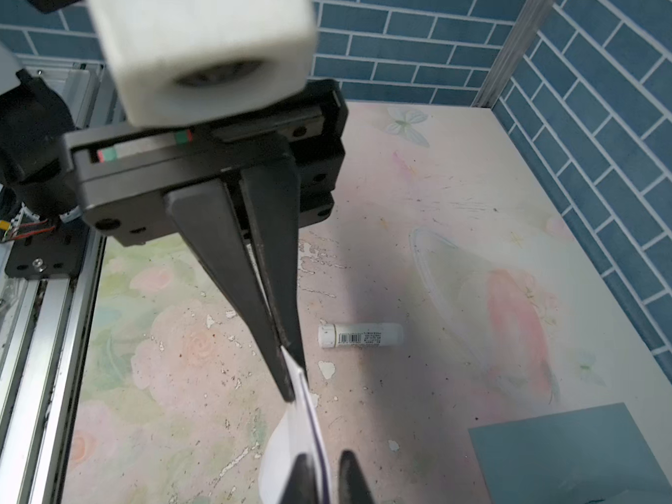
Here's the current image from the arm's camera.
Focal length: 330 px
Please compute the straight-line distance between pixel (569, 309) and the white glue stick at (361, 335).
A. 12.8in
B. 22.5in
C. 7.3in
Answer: A.
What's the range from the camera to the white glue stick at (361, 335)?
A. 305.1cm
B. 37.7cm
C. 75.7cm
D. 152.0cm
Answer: B.
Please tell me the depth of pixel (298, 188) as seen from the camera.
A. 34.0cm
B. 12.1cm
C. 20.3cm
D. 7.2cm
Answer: B.
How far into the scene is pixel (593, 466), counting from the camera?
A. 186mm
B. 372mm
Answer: B.
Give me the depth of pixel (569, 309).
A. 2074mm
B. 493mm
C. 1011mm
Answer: B.
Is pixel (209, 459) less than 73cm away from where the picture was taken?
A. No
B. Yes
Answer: B.
